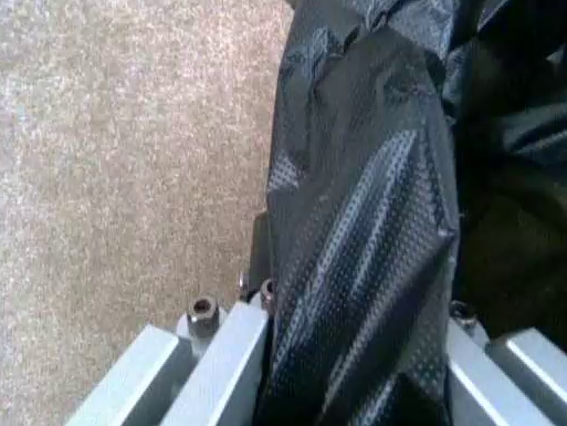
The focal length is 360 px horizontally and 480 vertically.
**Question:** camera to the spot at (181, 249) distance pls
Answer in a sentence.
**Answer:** That's 320 mm.

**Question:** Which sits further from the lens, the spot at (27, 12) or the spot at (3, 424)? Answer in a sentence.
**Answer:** The farther one is the spot at (27, 12).

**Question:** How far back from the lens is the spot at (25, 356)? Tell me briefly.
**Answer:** 275 mm.

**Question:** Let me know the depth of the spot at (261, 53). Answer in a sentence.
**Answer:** That's 384 mm.

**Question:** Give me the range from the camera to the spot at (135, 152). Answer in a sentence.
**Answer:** It's 333 mm away.

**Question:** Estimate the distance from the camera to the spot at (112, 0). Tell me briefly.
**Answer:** 364 mm, roughly.

